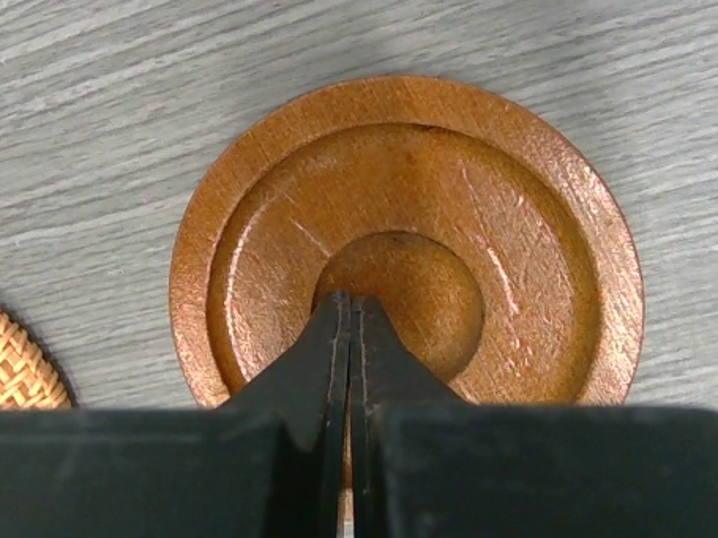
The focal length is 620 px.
Input: Estimate depth: point (485,98). (in cm) Return JSON.
Output: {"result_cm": 13.0}
Input: Estimate the distance from the camera to point (246,310). (in cm) Return JSON.
Output: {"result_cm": 15.3}
Input: depth from camera for point (343,43)
(in cm) Return JSON.
Output: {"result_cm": 13.9}
